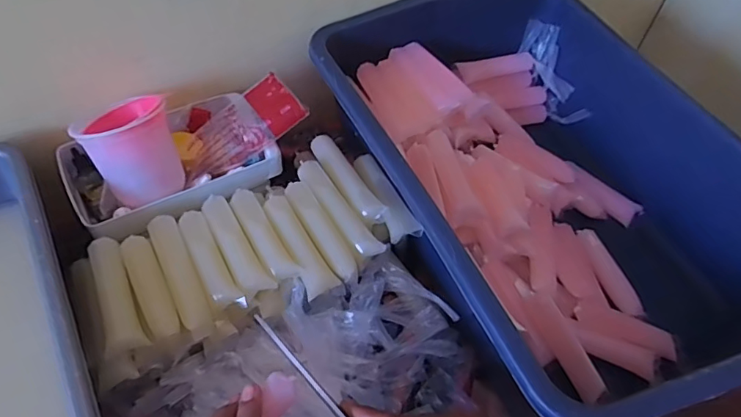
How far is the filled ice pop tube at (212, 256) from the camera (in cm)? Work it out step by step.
Opposite edges: (184, 213), (230, 305)
True size ≈ 9.2 cm
Apparent size = √((230 − 184)² + (305 − 213)²) = 103 px
Focal length ≈ 510 px
Distance = focal length × true size / apparent size = 510 × 9.2 / 103 = 45.6 cm
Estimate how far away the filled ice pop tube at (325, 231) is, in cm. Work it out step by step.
Opposite edges: (292, 182), (352, 279)
True size ≈ 10.9 cm
Apparent size = √((352 − 292)² + (279 − 182)²) = 114 px
Distance = focal length × true size / apparent size = 510 × 10.9 / 114 = 48.8 cm
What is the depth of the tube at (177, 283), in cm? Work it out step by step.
Opposite edges: (159, 215), (204, 335)
True size ≈ 11.3 cm
Apparent size = √((204 − 159)² + (335 − 215)²) = 128 px
Distance = focal length × true size / apparent size = 510 × 11.3 / 128 = 45.0 cm
